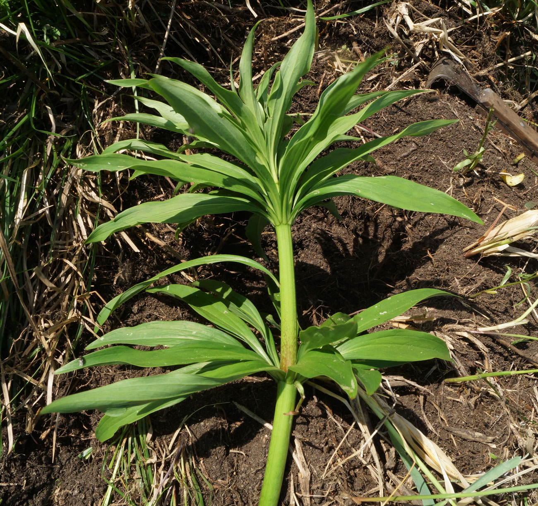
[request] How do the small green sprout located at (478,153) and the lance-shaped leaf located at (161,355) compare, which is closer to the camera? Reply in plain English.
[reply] The lance-shaped leaf, by the look of it.
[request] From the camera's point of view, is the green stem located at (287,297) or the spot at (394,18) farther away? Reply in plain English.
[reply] I'd go with the spot at (394,18).
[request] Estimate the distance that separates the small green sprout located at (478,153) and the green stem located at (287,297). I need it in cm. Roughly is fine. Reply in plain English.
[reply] About 20 centimeters, straight-line.
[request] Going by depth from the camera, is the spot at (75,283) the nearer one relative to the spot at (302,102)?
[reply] Yes
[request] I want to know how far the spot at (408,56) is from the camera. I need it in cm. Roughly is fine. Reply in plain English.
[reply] Somewhere near 48 centimeters.
